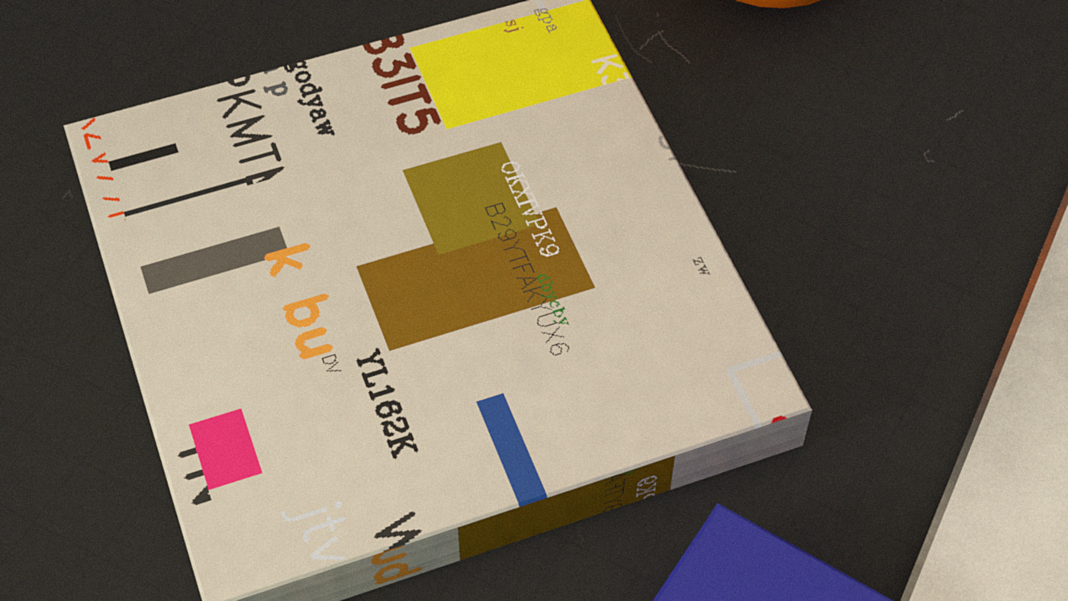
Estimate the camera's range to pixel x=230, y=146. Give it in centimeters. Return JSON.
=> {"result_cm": 51.5}
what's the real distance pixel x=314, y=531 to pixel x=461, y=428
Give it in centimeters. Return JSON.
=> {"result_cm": 4.7}
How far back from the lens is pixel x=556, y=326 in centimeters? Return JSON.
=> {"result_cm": 47.9}
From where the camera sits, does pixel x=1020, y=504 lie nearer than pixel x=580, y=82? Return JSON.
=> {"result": true}
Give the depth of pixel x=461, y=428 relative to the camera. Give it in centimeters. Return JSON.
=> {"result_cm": 46.1}
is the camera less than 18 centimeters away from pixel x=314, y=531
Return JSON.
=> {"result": false}
